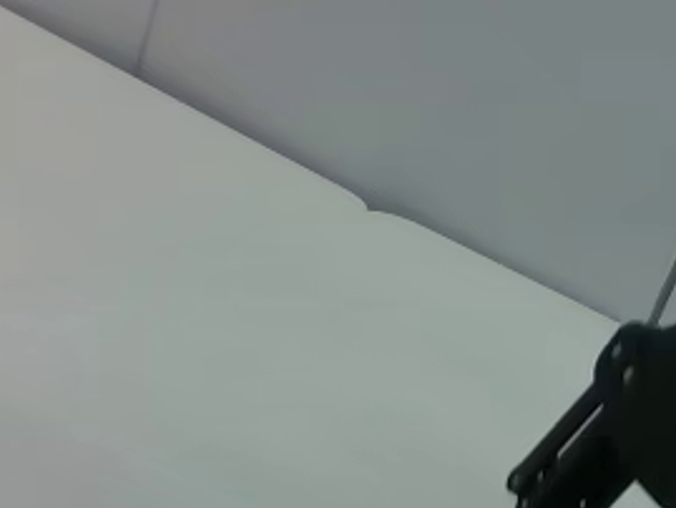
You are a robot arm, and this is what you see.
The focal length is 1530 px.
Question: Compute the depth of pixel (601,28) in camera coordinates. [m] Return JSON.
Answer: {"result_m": 0.858}

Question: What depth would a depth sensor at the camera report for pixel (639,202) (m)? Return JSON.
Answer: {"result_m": 0.861}

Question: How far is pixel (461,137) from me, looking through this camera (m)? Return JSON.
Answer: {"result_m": 0.904}

